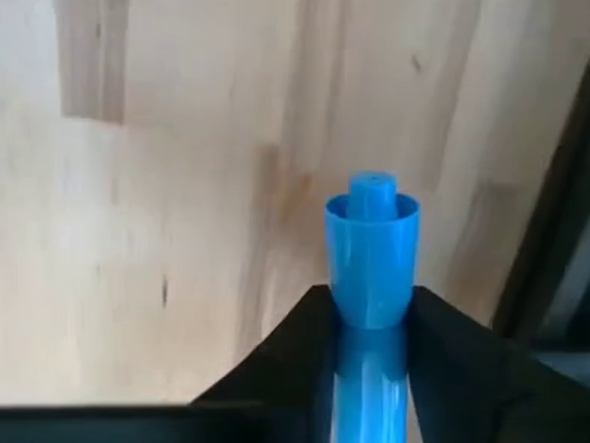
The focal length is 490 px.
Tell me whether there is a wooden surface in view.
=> Yes, a wooden surface is in view.
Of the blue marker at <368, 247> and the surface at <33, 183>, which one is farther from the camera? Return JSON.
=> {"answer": "surface at <33, 183>"}
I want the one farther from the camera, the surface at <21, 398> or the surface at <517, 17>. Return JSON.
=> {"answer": "surface at <21, 398>"}
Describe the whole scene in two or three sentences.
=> Two dark gripper fingers hold a shiny blue cylindrical object that looks like a marker, with a small round piece sticking up from its open, cup-like end. Behind it is a light wooden surface with visible grain and a few darker marks. A dark edge runs along the right side of the picture.
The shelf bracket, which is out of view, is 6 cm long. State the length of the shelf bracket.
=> The shelf bracket is 6 cm long.
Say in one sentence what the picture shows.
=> A dark gripper holds a bright blue, marker-like object above a pale wooden surface.
